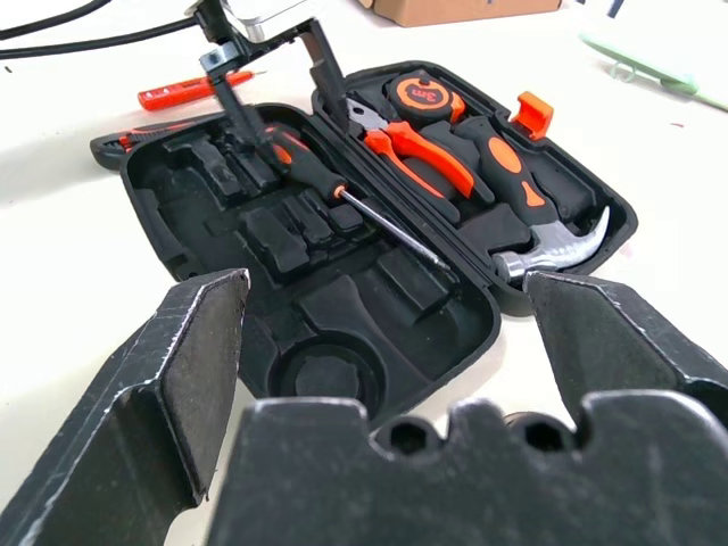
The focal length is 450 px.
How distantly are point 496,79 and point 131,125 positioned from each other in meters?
0.343

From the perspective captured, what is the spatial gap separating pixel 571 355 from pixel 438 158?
10.49 inches

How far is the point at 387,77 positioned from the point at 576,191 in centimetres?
18.7

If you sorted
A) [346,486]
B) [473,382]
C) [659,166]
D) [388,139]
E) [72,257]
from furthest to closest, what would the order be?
[659,166] → [388,139] → [72,257] → [473,382] → [346,486]

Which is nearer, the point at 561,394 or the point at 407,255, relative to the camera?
the point at 561,394

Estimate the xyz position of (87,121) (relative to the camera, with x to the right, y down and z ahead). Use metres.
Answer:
(-0.221, -0.121, 0.363)

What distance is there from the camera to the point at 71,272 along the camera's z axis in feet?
0.908

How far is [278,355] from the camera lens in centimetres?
23.2

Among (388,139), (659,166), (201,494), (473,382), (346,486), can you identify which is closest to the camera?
(346,486)

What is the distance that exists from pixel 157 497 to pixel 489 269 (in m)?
0.239

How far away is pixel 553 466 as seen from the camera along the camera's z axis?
0.046 metres

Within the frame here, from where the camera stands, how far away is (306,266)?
27.0 centimetres

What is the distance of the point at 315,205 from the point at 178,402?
243 mm

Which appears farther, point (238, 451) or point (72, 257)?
point (72, 257)

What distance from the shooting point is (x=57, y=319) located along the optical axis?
0.845 ft

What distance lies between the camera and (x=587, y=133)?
0.404 m

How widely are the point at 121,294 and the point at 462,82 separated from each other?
12.72 inches

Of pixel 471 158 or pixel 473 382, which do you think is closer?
pixel 473 382

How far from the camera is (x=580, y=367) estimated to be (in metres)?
0.080

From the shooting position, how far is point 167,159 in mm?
311

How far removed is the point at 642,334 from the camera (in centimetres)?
6.4

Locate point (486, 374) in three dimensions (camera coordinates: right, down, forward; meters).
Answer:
(0.071, 0.059, 0.250)

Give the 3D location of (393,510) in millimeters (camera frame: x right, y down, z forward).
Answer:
(3, 23, 42)
